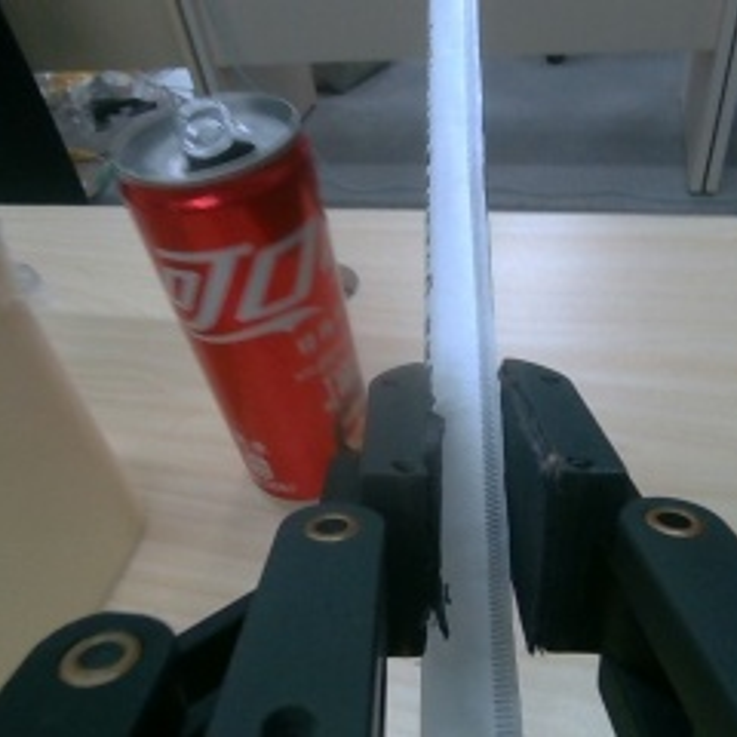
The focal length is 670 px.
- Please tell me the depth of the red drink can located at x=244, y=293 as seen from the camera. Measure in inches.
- Approximately 7.7 in.
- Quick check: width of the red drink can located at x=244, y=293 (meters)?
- Approximately 0.052 m.
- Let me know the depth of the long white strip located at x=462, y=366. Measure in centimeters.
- Approximately 10.0 cm.
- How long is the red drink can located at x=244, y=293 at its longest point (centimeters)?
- Approximately 12.4 cm.
